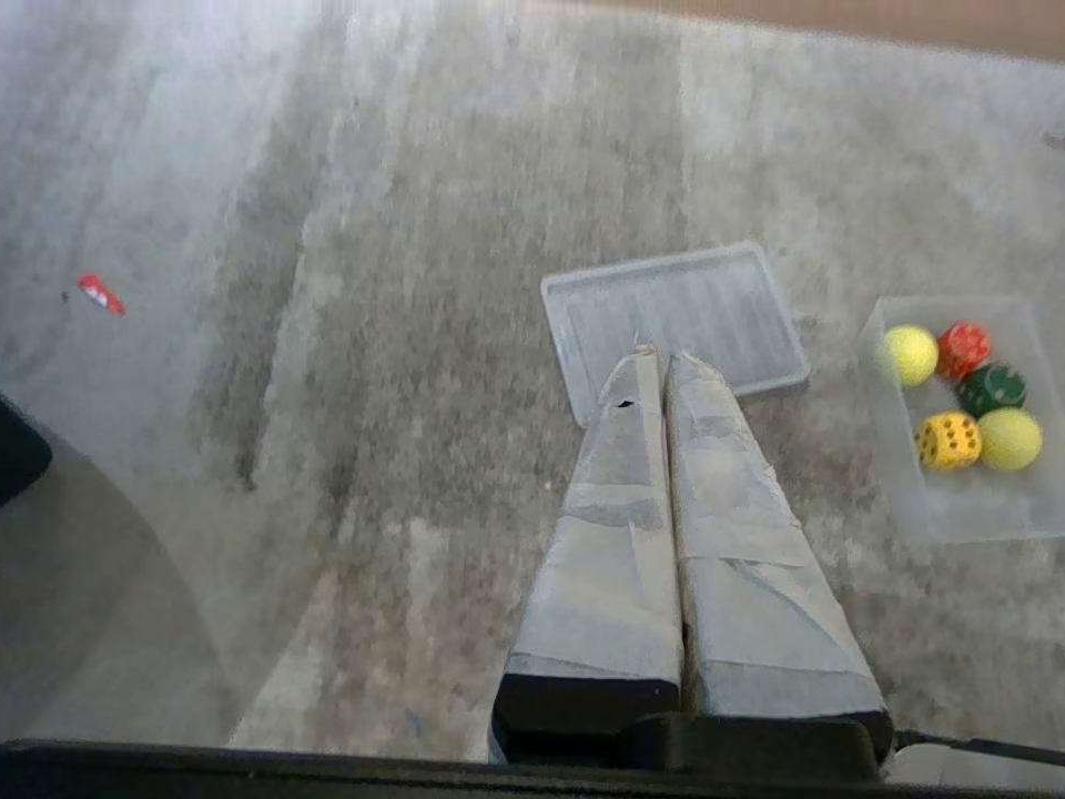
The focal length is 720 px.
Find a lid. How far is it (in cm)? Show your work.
Position in the image: (675, 317)
Opposite edges: (556, 352), (789, 310)
Size in pixels = √((789 − 556)² + (352 − 310)²) = 237 px
Real size ≈ 27.7 cm
Distance = focal length × real size / size in pixels = 720 × 27.7 / 237 = 84.2 cm
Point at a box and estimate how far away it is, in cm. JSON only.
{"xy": [1036, 516], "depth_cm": 77.0}
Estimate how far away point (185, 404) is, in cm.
73.5
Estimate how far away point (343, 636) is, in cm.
66.8
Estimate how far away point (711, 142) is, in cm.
92.0
